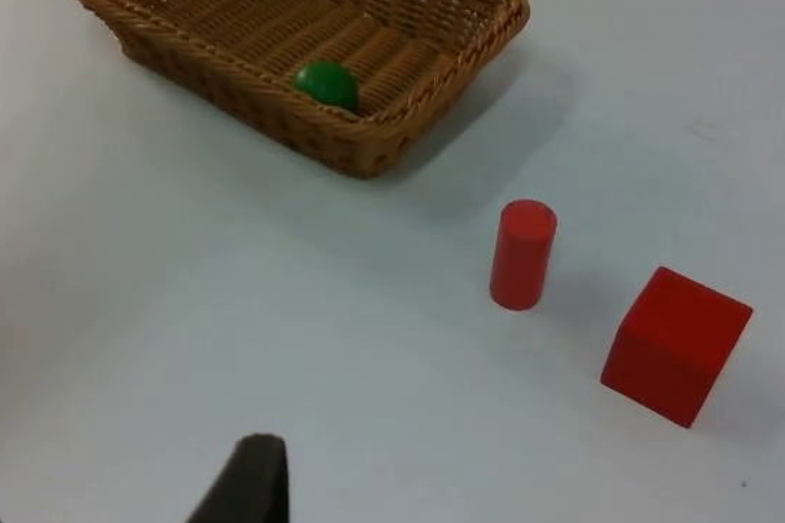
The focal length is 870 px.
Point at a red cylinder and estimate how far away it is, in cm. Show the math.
Location: (523, 254)
Edges: (495, 249), (547, 260)
Size in the image = sqrt((547 - 495)^2 + (260 - 249)^2) = 53 px
Real size: about 2.7 cm
Depth = focal length * real size / size in the image = 870 * 2.7 / 53 = 44.3 cm
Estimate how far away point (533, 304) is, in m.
0.486
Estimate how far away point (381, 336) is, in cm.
47.8
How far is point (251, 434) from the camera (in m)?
0.440
